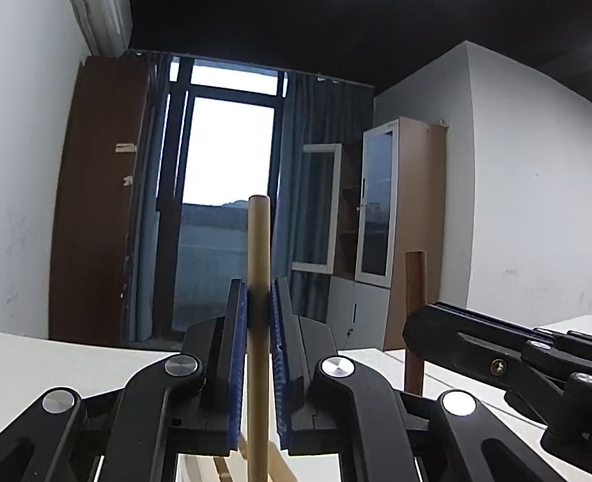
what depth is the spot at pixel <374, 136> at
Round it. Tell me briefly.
It's about 2.4 meters away.
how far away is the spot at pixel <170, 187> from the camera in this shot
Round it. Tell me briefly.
Around 2.9 meters.
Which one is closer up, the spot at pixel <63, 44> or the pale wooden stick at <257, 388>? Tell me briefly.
The pale wooden stick at <257, 388>, by the look of it.
